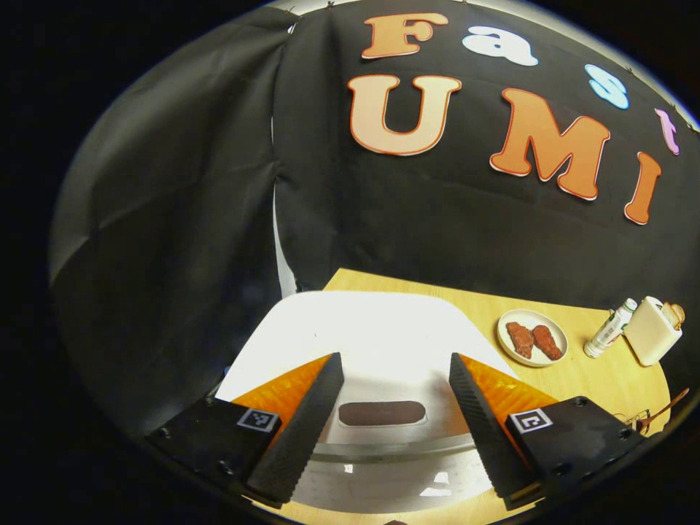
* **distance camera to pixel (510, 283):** 25.5 in
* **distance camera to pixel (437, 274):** 29.8 in
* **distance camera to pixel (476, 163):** 20.4 in
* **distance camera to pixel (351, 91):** 21.6 in
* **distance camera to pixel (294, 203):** 33.7 in
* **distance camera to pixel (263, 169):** 29.6 in
